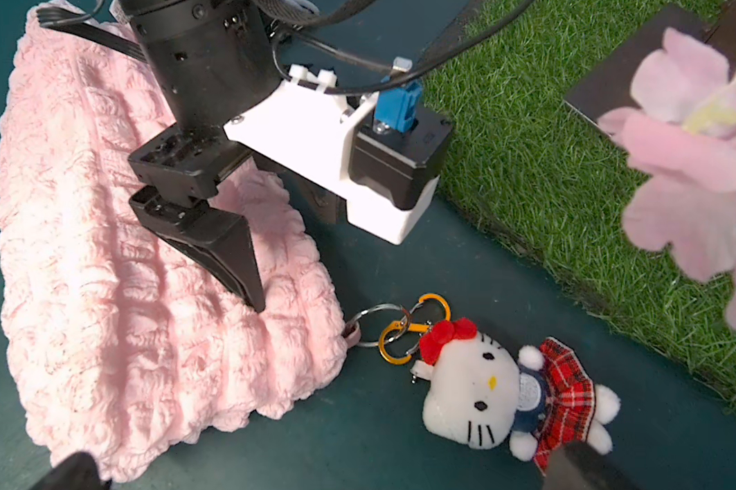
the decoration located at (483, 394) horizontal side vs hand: right
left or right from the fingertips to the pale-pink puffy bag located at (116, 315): left
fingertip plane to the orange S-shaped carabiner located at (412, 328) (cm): 17.5
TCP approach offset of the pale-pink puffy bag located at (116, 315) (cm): 13.0
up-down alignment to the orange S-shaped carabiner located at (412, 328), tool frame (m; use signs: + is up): -0.100
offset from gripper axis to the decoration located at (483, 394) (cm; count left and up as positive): -9.2, -10.4
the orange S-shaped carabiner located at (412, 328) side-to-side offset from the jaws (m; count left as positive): -0.061
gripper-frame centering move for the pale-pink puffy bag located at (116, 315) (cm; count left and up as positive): 10.2, -5.8
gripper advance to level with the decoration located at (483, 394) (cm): 12.7
